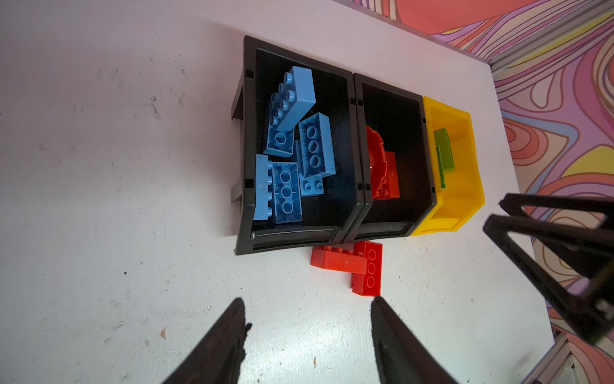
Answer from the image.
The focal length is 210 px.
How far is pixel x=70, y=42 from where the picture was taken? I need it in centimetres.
I'd estimate 19.6 cm.
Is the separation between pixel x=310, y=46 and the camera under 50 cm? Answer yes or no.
yes
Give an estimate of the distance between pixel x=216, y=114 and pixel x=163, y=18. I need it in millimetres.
Around 110 mm, point to point.
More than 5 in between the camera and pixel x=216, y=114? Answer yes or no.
yes
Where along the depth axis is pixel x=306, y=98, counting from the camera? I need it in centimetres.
20.3 cm from the camera.
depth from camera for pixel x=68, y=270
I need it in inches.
Maybe 6.8 in.
